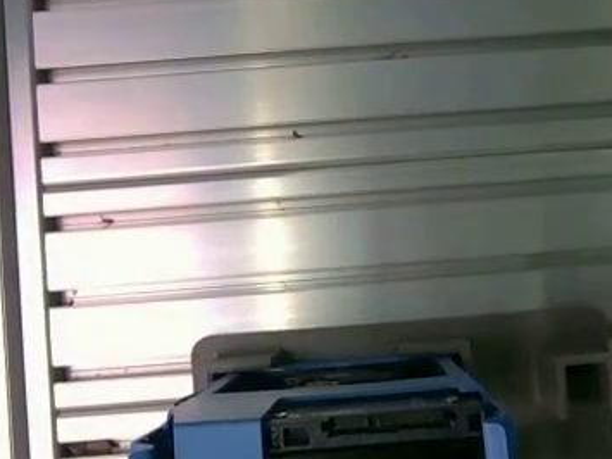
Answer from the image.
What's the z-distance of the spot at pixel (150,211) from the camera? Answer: ~0.379 meters
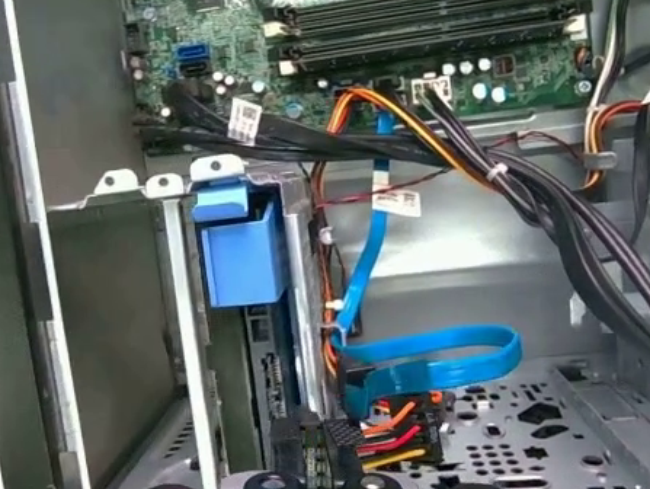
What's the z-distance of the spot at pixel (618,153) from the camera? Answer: ~0.280 meters
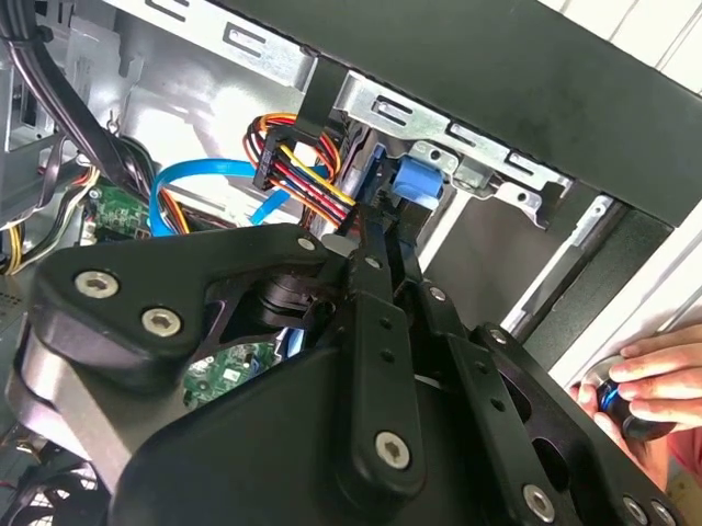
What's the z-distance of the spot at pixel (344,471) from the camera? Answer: ~0.060 meters
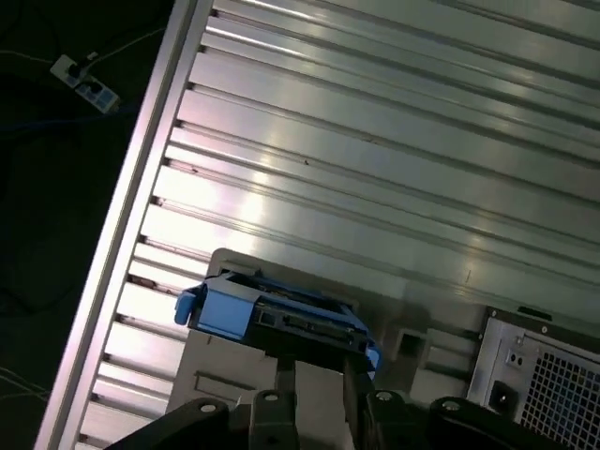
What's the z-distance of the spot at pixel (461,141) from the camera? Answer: ~0.372 meters
